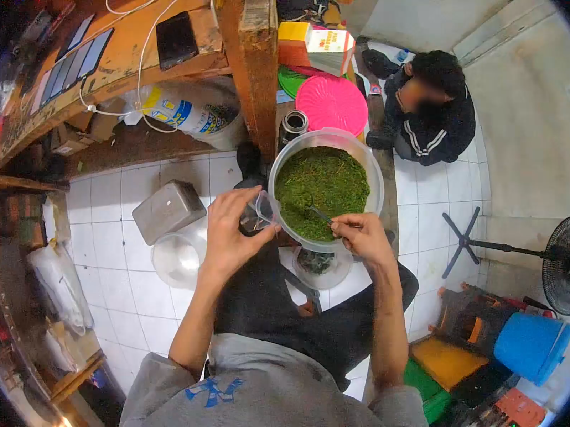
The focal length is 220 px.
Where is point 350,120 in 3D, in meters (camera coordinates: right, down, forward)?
(0.216, -0.308, 0.662)

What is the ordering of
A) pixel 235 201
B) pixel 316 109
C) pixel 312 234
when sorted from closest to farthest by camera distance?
1. pixel 235 201
2. pixel 312 234
3. pixel 316 109

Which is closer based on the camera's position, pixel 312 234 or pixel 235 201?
pixel 235 201

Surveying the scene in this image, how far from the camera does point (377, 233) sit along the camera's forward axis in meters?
0.35

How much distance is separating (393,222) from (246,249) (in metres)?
1.10

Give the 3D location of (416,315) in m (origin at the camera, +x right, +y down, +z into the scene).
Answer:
(0.795, 0.619, 1.048)

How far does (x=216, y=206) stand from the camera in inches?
13.27

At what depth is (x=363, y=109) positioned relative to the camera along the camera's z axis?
671mm

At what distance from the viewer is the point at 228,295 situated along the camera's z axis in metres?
0.46

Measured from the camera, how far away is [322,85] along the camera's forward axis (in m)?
0.62

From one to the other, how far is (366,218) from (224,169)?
86.5cm

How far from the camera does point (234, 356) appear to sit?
1.275ft

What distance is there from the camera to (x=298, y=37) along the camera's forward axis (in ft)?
1.63

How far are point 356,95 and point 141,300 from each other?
1.48 metres

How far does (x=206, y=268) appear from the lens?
318 mm

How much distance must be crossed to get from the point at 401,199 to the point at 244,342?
1151mm

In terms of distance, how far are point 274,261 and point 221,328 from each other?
206mm

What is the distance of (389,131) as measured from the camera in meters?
1.08

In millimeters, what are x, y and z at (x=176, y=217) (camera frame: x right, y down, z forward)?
(-464, 15, 860)

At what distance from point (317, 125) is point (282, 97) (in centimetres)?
16.8

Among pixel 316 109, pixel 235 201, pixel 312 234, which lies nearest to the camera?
pixel 235 201

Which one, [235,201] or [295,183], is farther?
[295,183]
